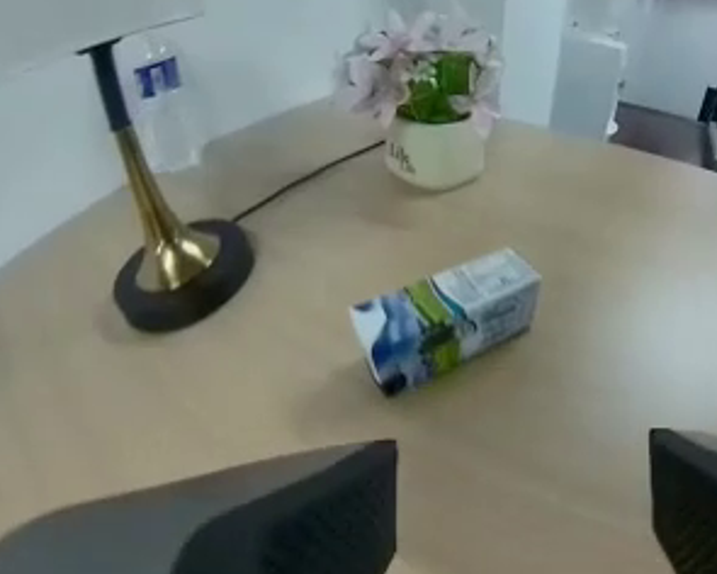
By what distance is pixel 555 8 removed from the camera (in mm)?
932

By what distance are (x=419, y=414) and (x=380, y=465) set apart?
14.2 cm

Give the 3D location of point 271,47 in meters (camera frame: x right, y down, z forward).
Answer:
(-0.194, -0.432, 0.652)

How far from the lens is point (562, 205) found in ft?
1.152

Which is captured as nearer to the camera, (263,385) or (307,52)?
(263,385)

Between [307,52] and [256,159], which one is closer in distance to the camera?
[256,159]

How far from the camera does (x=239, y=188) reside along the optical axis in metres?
0.492

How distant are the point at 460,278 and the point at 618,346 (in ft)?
0.415

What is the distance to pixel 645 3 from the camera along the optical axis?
276.1 centimetres

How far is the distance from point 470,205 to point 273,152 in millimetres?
335

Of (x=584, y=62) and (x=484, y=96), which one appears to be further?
(x=584, y=62)

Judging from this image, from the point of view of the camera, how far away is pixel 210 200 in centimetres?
48.2

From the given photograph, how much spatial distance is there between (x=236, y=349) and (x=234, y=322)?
0.093 feet

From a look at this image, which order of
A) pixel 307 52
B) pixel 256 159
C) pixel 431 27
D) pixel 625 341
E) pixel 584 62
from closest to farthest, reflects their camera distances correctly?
pixel 625 341 < pixel 431 27 < pixel 256 159 < pixel 307 52 < pixel 584 62

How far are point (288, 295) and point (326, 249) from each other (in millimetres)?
64

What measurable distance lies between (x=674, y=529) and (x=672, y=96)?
17.302 feet

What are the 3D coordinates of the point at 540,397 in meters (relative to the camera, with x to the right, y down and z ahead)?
(0.108, 0.072, 0.203)

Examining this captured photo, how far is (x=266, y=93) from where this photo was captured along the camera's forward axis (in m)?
0.689

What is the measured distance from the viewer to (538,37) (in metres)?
0.934

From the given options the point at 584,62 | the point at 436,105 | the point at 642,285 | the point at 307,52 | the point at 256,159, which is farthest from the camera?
the point at 584,62

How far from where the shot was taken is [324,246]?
0.365 meters

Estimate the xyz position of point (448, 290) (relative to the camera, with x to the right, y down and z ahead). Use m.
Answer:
(0.054, 0.003, 0.222)

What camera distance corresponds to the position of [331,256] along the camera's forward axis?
35.2 centimetres
